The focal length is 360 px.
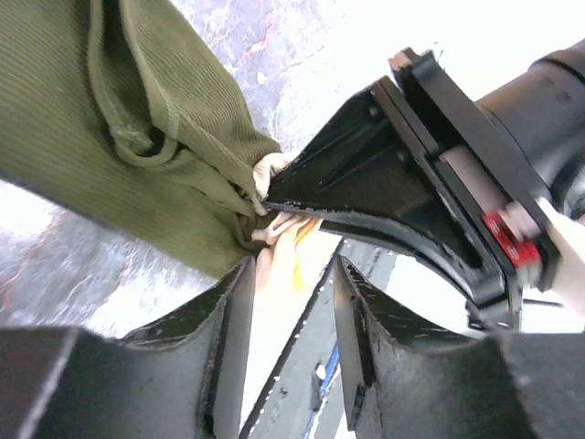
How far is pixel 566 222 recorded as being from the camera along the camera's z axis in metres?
0.104

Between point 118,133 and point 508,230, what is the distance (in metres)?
0.138

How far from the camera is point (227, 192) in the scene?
6.80 inches

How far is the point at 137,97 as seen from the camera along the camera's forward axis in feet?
0.446

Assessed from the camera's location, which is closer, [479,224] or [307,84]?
[479,224]

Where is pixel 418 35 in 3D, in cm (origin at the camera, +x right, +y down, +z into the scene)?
(17.2, -26.5, 50.6)

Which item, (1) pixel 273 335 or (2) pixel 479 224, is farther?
(1) pixel 273 335

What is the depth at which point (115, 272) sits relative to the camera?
14.1 centimetres

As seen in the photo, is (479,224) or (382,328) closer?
(382,328)

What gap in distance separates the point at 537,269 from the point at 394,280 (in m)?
0.319

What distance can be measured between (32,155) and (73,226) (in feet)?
0.088

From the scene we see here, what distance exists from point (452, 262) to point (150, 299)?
123 mm

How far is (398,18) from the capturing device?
1.404ft

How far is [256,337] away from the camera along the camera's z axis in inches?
8.54

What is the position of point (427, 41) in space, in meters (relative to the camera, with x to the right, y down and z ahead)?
(0.201, -0.278, 0.550)

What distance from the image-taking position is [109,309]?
0.140 metres

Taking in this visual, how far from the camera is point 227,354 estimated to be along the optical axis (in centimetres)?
8.9

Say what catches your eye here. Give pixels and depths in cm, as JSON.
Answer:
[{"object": "olive cloth", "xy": [110, 119], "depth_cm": 13.1}]
